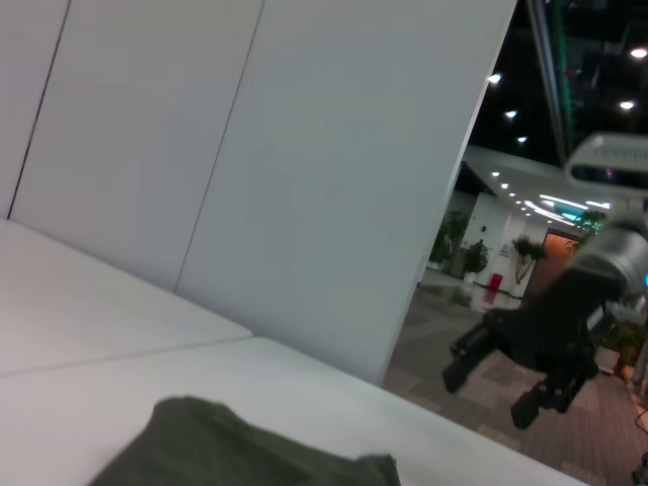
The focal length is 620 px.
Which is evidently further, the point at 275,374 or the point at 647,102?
the point at 647,102

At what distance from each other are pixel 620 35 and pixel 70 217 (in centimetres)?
453.4

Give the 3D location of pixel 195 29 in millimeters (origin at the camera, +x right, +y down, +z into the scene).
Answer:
(-206, -369, 1053)

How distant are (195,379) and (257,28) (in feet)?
1.967

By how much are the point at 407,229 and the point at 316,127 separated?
0.219 m

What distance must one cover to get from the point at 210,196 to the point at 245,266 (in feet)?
0.446

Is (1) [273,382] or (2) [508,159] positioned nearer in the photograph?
(1) [273,382]

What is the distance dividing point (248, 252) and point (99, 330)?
0.322m

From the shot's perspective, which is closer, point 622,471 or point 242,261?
point 242,261

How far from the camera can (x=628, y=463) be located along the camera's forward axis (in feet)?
11.714

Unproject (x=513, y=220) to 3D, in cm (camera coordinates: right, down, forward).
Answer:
(205.0, -28.2, 647.7)

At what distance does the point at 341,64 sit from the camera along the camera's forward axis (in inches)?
37.63

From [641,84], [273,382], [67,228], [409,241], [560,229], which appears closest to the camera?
[273,382]

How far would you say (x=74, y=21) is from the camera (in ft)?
3.755

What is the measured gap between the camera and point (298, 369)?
850 mm

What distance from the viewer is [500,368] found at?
5.128 m

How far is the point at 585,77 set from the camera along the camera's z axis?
531.8 centimetres

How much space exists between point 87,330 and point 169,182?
1.317ft

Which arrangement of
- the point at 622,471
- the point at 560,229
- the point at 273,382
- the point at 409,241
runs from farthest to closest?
the point at 560,229 > the point at 622,471 > the point at 409,241 > the point at 273,382

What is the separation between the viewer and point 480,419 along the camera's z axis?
3.514m

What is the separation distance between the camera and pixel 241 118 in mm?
1022

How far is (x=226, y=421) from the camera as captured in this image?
48.4 centimetres

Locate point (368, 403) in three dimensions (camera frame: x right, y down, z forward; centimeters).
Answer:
(6.5, 20.3, 80.1)
